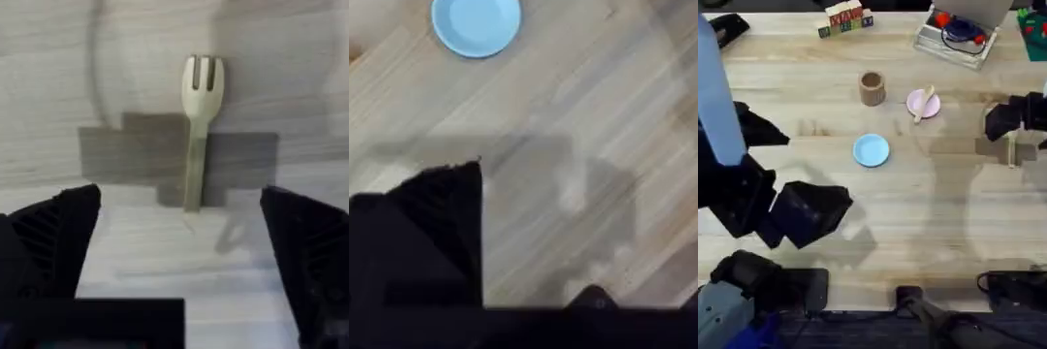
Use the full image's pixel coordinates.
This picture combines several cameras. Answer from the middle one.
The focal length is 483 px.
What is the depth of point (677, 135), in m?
0.446
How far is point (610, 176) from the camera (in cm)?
43.9
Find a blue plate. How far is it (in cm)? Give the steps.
Pixel: (475, 13)
Opposite edges: (430, 13), (522, 13)
Size in the image = 522 − 430 = 92 px
Real size ≈ 8.1 cm
Depth = focal length × real size / size in the image = 483 × 8.1 / 92 = 42.5 cm
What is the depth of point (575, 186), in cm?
43.6
